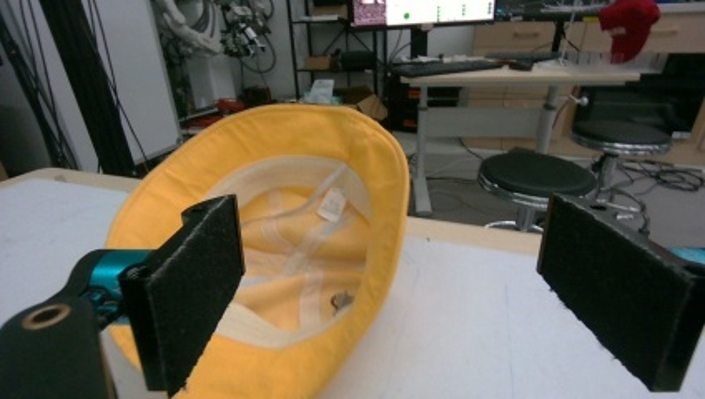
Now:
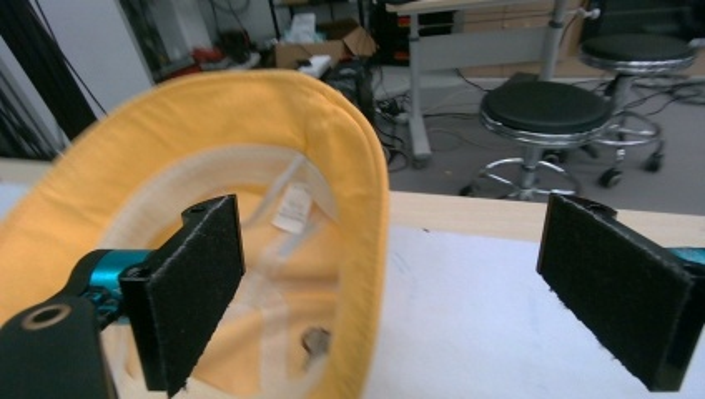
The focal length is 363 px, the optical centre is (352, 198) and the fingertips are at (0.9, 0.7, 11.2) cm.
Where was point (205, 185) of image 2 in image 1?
[267, 184]
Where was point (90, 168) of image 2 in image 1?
[197, 158]
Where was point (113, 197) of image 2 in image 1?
[209, 182]
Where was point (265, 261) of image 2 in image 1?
[310, 239]
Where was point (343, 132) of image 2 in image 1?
[379, 147]
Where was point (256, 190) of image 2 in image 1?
[303, 191]
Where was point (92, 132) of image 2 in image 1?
[199, 135]
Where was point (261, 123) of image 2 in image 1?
[317, 141]
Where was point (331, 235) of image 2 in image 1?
[360, 226]
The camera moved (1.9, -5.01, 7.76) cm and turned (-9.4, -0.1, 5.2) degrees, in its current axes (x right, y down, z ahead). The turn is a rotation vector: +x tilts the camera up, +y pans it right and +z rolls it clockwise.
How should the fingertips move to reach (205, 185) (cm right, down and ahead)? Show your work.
Match in image 1: (267, 184)
Lens distortion: small
With the camera's turn undone = (267, 184) rotated by (9.4, 0.1, -5.2) degrees = (262, 132)
Shift in x = 262 - 205 = 57 px
Pixels from centre = 262 - 352 = -90 px
Depth = (focal length * move right - pixels from centre * move ahead) / shift = (363 * 1.9 - (-90) * 7.76) / 57 = (689.7 - (-698.4)) / 57 = 1388.1 / 57 = 24.4 cm
Right of the camera = (x - centre x) * depth / focal length = (205 - 352) * 24.4 / 363 = -9.9 cm
Down from the camera = (y - centre y) * depth / focal length = (185 - 198) * 24.4 / 363 = -0.9 cm
From the fingertips = (right, down, depth) - fingertips = (-9.9, -0.9, 24.4) - (0.9, 0.7, 11.2) = (-10.8, -1.6, 13.2) cm
Is that point where the fingertips would close? no
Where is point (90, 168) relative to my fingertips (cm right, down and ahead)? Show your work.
Match in image 1: (197, 158)
Lens distortion: small
With the camera's turn undone = (197, 158) rotated by (9.4, 0.1, -5.2) degrees = (187, 111)
Shift in x = 187 - 90 = 97 px
Pixels from centre = 187 - 352 = -165 px
Depth = (focal length * move right - pixels from centre * move ahead) / shift = (363 * 1.9 - (-165) * 7.76) / 97 = (689.7 - (-1280.4)) / 97 = 1970.1 / 97 = 20.3 cm
Right of the camera = (x - centre x) * depth / focal length = (90 - 352) * 20.3 / 363 = -14.7 cm
Down from the camera = (y - centre y) * depth / focal length = (168 - 198) * 20.3 / 363 = -1.7 cm
From the fingertips = (right, down, depth) - fingertips = (-14.7, -1.7, 20.3) - (0.9, 0.7, 11.2) = (-15.6, -2.4, 9.1) cm
Is that point where the fingertips would close? no
